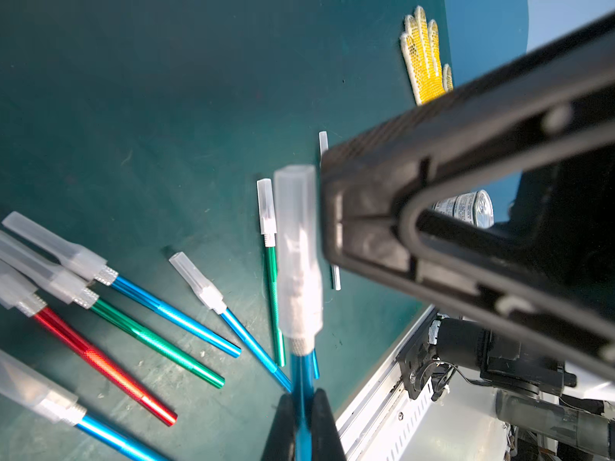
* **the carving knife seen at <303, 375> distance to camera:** 7.3 cm
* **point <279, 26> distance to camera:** 22.3 cm
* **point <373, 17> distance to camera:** 31.6 cm
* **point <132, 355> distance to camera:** 14.3 cm
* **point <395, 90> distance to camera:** 34.5 cm
